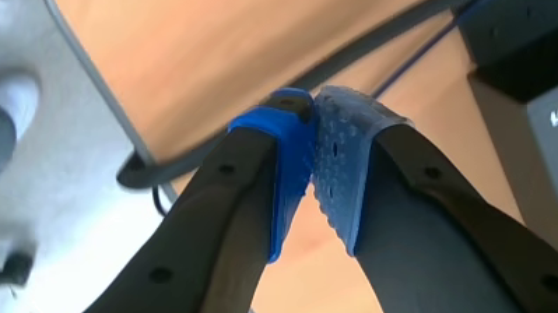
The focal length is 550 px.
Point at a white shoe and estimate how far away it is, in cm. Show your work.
Location: (14, 92)
Edge pixels: (0, 78), (33, 116)
Size in pixels = √((33 - 0)² + (116 - 78)²) = 50 px
Actual size ≈ 9.5 cm
Distance from the camera = focal length · actual size / size in pixels = 550 · 9.5 / 50 = 104.5 cm
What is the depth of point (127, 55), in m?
0.373
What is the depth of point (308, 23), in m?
0.380
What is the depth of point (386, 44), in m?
0.390
